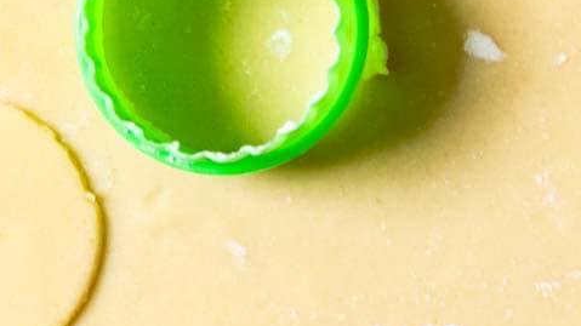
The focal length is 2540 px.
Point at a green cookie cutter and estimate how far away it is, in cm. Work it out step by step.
Pixel: (182, 56)
Edges: (78, 23), (379, 28)
Span in the image = √((379 - 78)² + (28 - 23)²) = 301 px
Real span ≈ 6.6 cm
Depth = focal length · real span / span in the image = 2540 · 6.6 / 301 = 55.7 cm
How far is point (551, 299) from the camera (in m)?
0.569
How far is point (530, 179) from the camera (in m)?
0.571
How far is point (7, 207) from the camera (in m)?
0.571
